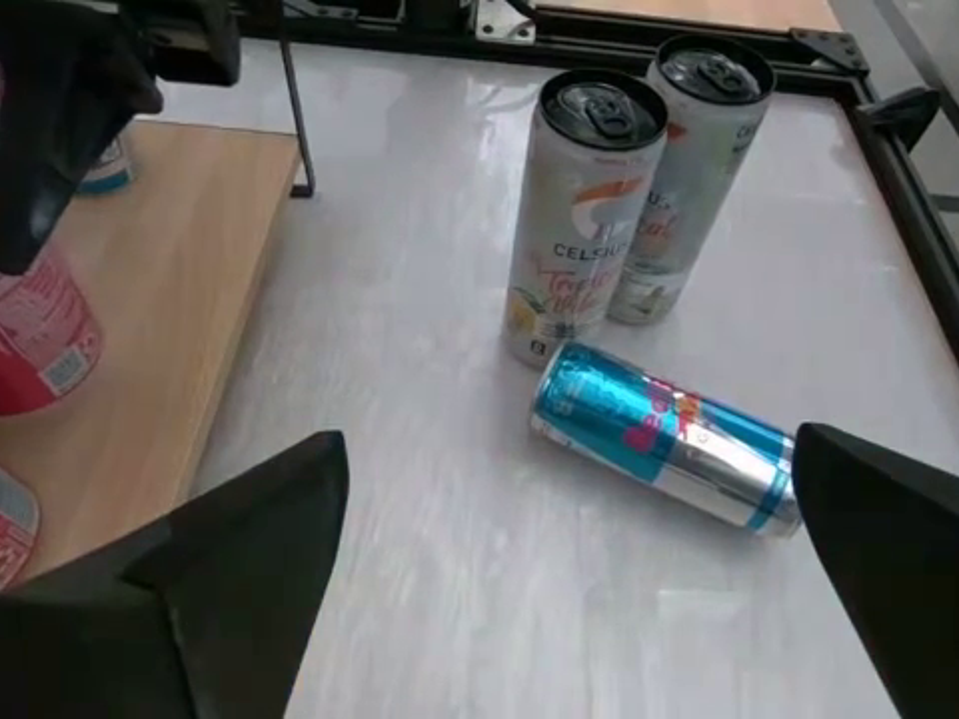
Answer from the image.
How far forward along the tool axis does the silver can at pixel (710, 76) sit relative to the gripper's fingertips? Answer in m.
0.217

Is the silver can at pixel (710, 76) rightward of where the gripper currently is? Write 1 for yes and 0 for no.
1

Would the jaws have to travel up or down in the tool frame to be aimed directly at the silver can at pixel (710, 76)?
up

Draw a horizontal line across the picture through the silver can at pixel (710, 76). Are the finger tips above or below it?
below

